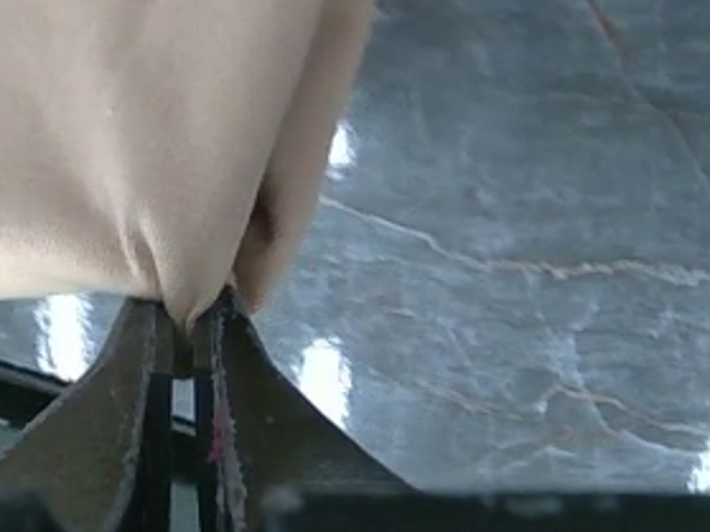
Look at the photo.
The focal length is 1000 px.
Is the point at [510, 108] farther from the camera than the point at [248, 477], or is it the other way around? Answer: It would be the point at [510, 108].
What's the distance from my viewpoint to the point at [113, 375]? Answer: The point at [113, 375] sits about 10 cm away.
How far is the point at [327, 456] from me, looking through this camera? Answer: The camera is 8 cm from the point at [327, 456].
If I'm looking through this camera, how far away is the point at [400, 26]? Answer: Maybe 19 cm.
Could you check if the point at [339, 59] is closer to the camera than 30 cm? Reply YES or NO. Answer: YES
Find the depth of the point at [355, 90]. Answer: 20 cm or so.
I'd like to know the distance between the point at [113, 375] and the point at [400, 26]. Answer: ~11 cm
